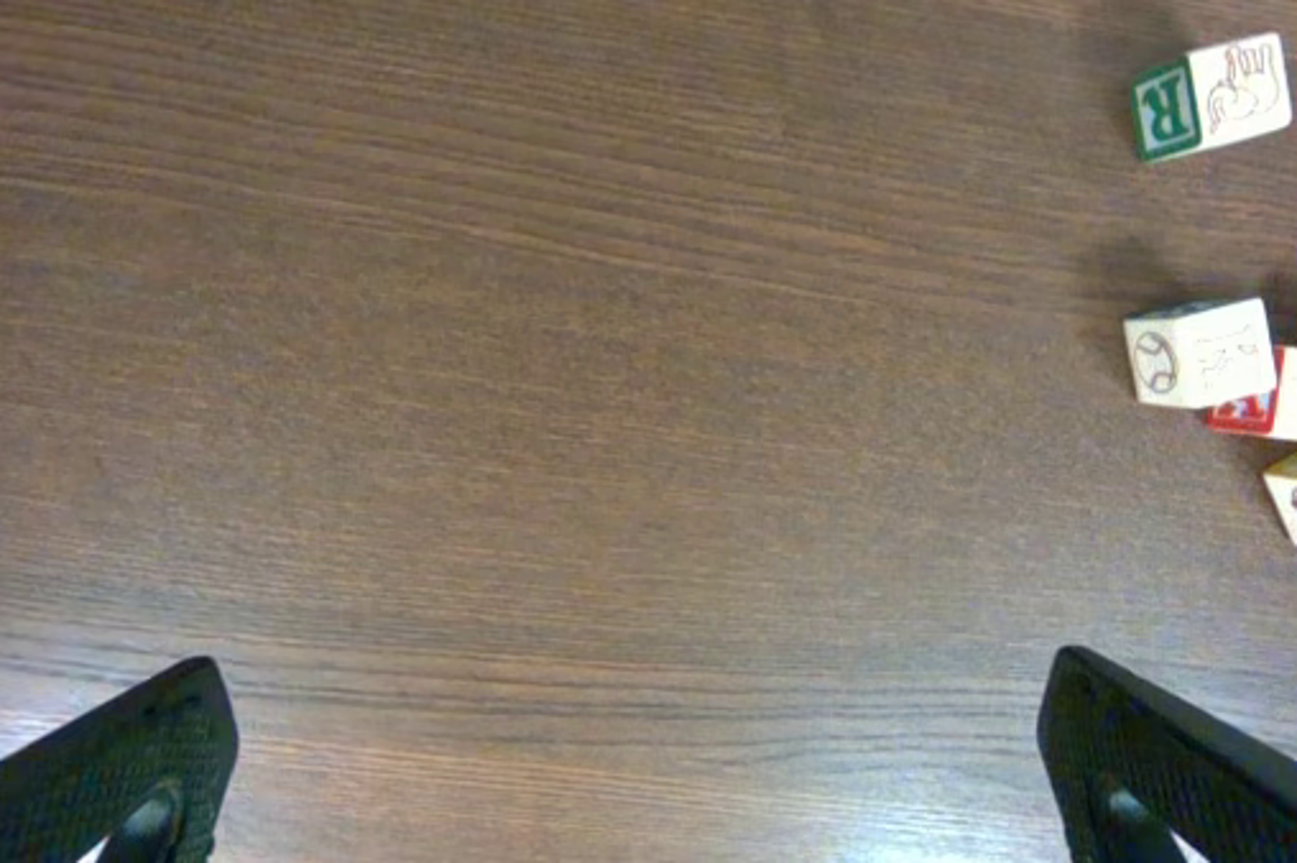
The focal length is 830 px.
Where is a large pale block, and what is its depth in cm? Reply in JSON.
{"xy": [1198, 343], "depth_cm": 26.7}
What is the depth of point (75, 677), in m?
0.278
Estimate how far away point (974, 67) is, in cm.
28.7
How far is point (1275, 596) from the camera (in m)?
0.307
